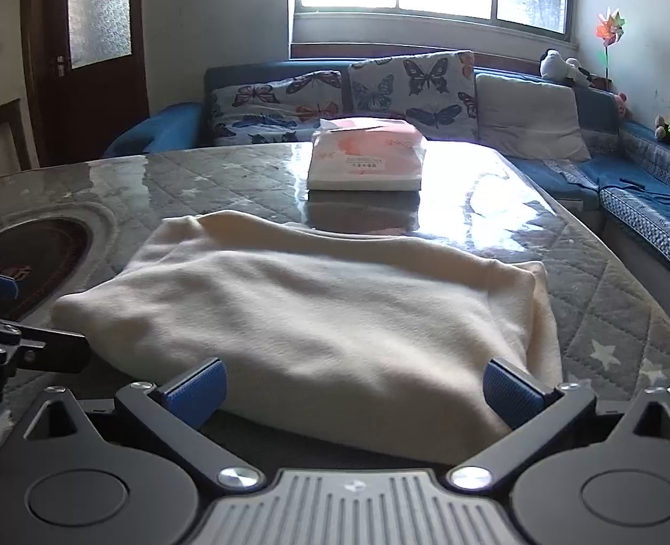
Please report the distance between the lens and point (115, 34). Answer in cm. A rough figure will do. 185 cm
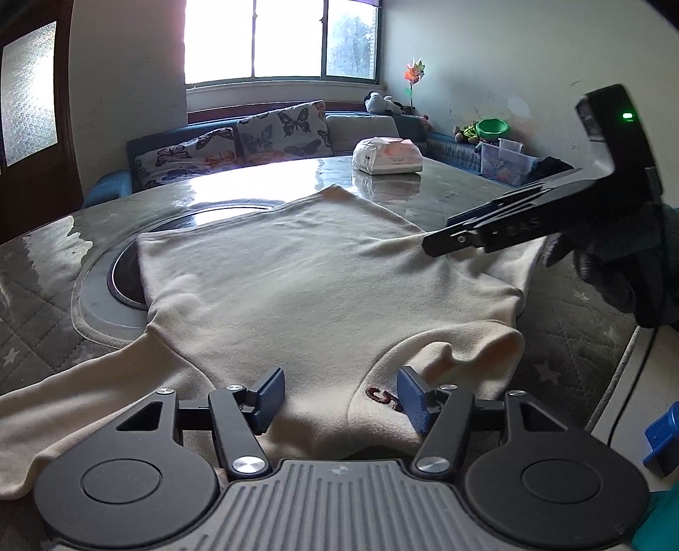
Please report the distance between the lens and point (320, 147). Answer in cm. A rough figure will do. 190 cm
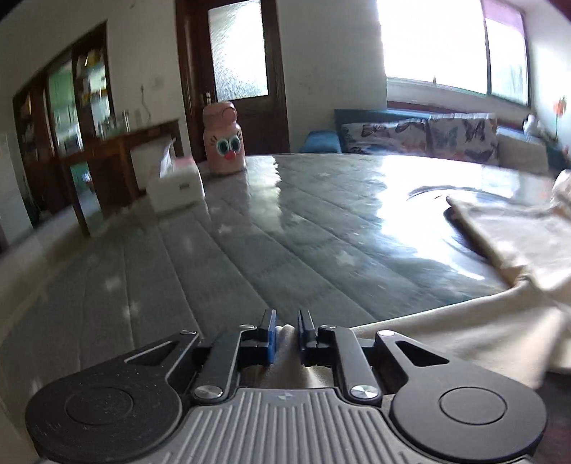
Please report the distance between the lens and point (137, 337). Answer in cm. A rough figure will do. 17 cm
